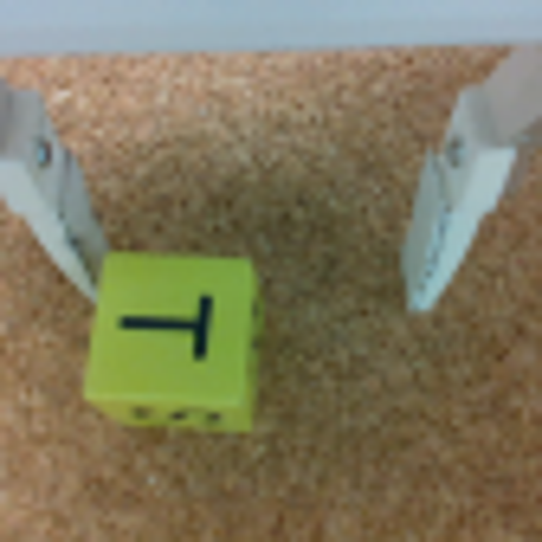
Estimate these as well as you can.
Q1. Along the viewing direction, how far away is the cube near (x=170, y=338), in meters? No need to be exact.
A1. I'd say 0.15m.

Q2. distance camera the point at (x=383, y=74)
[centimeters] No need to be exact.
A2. 21cm from the camera.

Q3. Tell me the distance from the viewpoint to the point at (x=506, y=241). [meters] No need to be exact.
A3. Around 0.19m.

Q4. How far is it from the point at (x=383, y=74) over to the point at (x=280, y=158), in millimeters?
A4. Somewhere around 43mm.

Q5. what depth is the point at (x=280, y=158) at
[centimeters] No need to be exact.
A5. 20cm.

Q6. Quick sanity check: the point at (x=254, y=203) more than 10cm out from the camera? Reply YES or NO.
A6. YES

